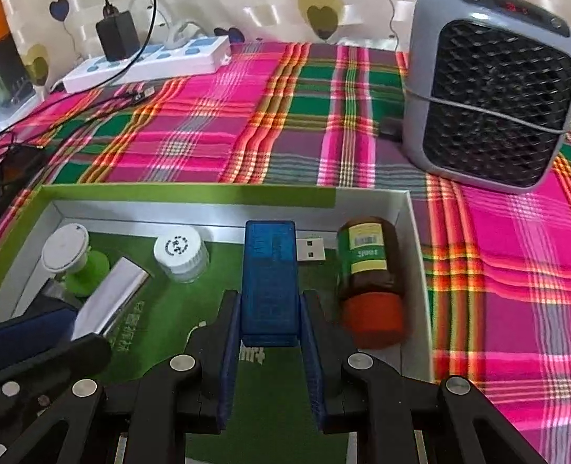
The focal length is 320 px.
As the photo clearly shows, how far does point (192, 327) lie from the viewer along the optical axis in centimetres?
15.3

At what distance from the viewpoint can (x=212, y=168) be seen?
9.02 inches

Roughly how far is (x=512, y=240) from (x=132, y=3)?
550mm

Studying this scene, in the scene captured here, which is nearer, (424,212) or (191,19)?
(424,212)

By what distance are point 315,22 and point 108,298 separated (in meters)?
0.41

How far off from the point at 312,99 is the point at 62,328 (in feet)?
0.89

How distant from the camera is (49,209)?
192mm

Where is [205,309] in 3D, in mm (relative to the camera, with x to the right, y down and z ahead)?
(-41, 40, 159)

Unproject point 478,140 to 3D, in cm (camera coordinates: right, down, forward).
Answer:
(11.9, -5.5, 16.8)

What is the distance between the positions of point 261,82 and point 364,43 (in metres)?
0.17

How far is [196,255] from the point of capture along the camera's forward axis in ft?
0.53

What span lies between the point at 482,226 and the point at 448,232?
28 mm

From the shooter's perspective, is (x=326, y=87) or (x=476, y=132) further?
(x=326, y=87)

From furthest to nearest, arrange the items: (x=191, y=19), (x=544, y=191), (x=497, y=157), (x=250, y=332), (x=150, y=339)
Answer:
(x=191, y=19), (x=544, y=191), (x=497, y=157), (x=150, y=339), (x=250, y=332)

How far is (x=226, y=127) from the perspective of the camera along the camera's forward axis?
26.1 centimetres

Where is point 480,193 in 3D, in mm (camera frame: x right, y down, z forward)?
(142, -26, 202)

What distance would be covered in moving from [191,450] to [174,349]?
5.2cm

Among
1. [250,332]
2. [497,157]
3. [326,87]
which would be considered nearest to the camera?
[250,332]

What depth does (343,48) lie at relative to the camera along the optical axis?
1.220 feet

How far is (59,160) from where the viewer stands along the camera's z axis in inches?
10.23

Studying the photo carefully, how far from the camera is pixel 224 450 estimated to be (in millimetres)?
116

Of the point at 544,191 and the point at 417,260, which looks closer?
the point at 417,260

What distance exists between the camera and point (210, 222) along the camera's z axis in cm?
18.9
